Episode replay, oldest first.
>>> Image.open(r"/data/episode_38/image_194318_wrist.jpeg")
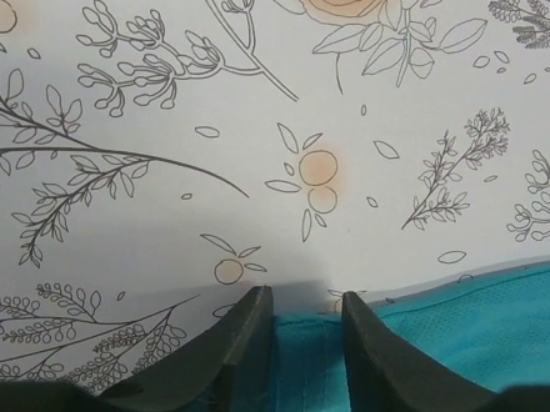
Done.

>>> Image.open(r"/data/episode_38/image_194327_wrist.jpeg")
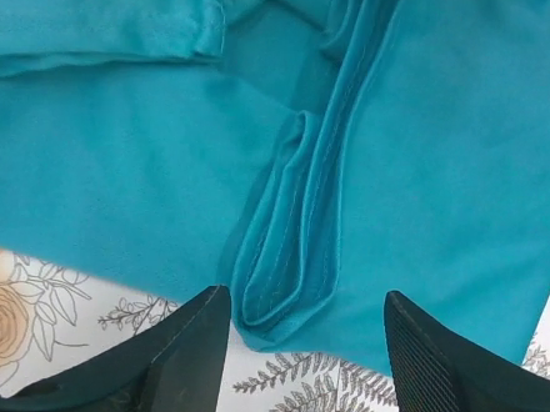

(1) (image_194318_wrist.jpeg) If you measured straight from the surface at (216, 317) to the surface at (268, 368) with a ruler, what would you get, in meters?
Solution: approximately 0.022 m
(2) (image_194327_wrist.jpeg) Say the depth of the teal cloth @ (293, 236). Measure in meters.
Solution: approximately 0.210 m
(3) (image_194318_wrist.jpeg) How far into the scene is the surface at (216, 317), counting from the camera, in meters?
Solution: approximately 0.149 m
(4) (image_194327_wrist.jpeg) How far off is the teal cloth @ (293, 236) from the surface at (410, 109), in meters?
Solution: approximately 0.081 m
